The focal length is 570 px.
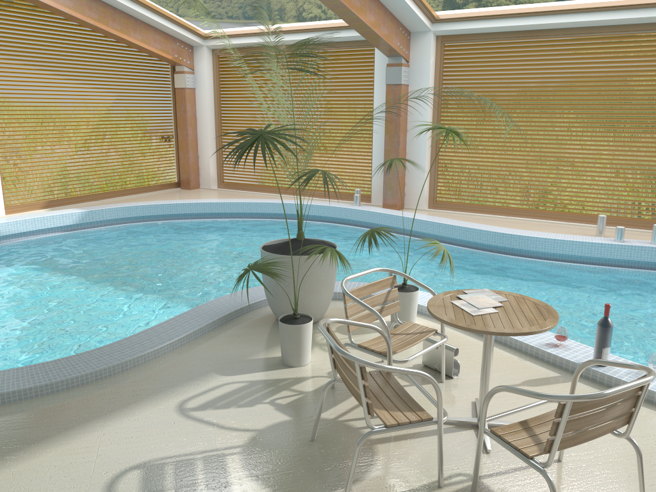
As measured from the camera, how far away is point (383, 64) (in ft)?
33.1

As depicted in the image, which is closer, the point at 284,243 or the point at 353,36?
the point at 284,243

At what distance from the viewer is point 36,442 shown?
10.2ft

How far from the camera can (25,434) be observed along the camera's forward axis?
10.5 feet

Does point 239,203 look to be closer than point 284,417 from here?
No

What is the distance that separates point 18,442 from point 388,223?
7.13 m

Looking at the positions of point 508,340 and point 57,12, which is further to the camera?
point 57,12

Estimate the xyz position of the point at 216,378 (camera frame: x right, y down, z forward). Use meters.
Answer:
(-0.76, 0.90, 3.86)

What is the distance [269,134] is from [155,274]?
4.24 m

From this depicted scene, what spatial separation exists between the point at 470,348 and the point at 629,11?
640 cm

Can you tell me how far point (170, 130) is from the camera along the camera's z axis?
17.2 metres

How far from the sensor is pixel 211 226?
33.0ft

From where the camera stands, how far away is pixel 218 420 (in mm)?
3348

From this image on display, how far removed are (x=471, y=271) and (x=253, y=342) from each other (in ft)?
12.5

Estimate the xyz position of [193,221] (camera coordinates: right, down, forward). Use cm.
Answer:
(-247, -44, 1044)

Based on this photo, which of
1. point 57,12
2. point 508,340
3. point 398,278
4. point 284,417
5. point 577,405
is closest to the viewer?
point 577,405

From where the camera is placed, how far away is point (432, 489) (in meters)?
2.76

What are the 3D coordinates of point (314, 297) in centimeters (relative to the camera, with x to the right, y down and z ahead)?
(-11, 42, 467)

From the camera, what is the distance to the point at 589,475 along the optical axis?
2.87 m

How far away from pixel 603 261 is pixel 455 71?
13.9ft

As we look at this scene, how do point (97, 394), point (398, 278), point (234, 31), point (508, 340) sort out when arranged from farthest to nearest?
1. point (234, 31)
2. point (398, 278)
3. point (508, 340)
4. point (97, 394)

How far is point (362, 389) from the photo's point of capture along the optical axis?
2.56 metres

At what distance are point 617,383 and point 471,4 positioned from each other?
14780mm
